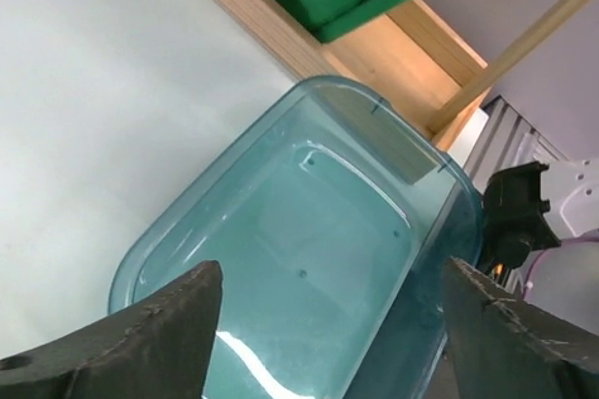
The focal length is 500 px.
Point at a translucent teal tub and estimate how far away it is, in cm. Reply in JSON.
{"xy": [332, 215], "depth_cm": 54.3}
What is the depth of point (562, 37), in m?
0.683
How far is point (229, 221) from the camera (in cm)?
47.9
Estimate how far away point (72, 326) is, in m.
0.384
